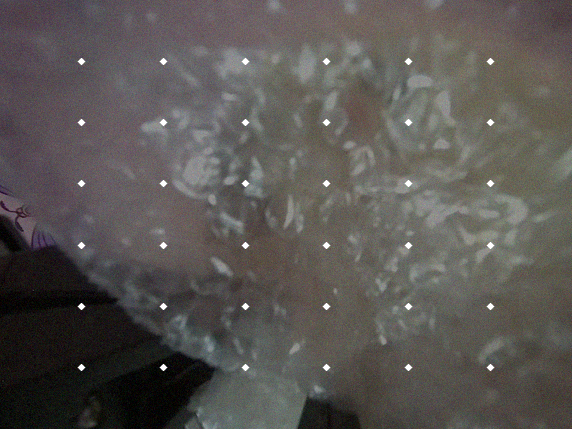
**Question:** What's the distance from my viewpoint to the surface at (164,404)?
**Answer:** 105mm

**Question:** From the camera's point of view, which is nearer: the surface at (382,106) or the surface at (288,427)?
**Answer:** the surface at (382,106)

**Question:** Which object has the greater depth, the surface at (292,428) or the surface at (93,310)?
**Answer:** the surface at (292,428)

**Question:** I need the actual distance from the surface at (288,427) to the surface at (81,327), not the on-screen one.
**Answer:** 78mm

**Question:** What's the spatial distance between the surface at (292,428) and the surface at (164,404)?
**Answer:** 46mm

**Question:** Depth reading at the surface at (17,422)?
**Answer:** 69mm

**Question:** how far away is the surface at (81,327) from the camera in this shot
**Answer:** 77mm

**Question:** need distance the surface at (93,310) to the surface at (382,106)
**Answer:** 81mm

